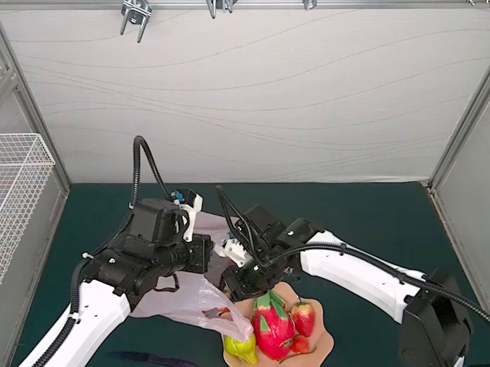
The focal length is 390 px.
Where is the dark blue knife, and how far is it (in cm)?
(164, 362), 88.7 cm
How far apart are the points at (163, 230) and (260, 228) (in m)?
0.19
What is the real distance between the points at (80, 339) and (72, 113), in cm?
79.8
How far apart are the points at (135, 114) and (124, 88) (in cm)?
7.9
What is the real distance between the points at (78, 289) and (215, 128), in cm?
71.9
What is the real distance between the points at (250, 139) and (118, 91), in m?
0.39
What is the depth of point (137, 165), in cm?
57.3
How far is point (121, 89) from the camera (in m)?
1.02
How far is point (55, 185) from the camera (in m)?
1.24
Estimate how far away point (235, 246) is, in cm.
80.4
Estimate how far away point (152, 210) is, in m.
0.57
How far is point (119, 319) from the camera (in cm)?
51.2
